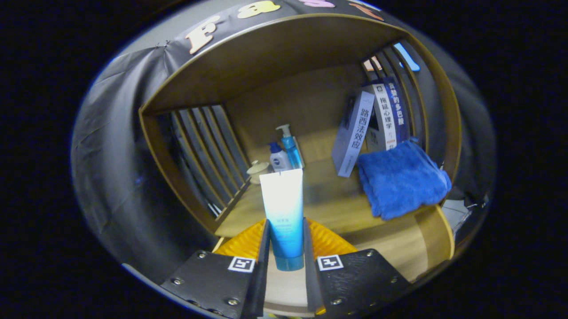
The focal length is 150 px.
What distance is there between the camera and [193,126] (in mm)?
335

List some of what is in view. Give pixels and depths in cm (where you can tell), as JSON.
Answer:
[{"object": "blue pump bottle", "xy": [290, 148], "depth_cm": 45.8}, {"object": "folded blue towel", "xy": [401, 179]}, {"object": "pale round lidded jar", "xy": [258, 169], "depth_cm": 48.3}, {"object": "white-and-blue tube", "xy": [283, 212], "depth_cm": 12.3}, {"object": "wooden bench", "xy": [390, 239]}]

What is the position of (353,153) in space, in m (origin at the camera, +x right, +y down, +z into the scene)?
(0.159, -0.032, 0.323)

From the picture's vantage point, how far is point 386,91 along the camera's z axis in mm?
217

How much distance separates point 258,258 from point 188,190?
0.30 m

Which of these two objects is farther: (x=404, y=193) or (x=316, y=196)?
(x=316, y=196)

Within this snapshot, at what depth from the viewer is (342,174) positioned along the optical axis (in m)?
0.36

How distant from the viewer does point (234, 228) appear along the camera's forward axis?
299mm

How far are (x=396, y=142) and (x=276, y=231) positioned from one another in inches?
13.09

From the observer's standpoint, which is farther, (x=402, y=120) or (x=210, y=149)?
(x=210, y=149)

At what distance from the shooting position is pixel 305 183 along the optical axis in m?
0.40

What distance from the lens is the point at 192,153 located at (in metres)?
0.32

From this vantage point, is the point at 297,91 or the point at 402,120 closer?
the point at 402,120

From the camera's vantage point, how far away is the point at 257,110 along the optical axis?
479 mm

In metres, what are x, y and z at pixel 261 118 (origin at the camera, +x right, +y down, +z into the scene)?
(-0.092, -0.191, 0.493)

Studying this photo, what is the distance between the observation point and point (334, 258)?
0.200 ft

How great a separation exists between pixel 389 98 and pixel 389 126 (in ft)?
0.25

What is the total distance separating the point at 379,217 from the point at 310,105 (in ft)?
1.37
